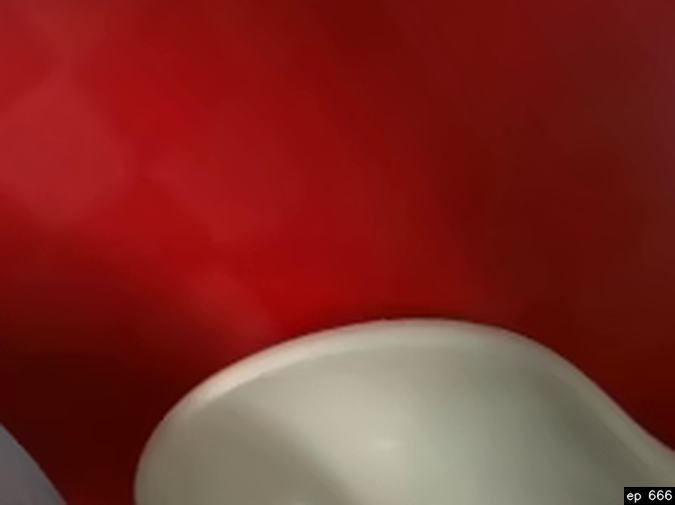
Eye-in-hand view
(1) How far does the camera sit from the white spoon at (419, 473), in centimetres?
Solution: 10.3 cm.
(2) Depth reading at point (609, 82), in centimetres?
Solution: 10.3 cm.
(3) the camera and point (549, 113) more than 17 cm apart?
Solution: No.
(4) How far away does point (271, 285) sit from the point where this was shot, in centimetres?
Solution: 10.2 cm.
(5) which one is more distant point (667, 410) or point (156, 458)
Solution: Point (667, 410).
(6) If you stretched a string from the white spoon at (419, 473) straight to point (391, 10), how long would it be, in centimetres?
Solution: 4.6 cm.
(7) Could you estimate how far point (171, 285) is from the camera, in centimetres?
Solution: 9.9 cm.
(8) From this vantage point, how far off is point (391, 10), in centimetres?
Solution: 9.6 cm.
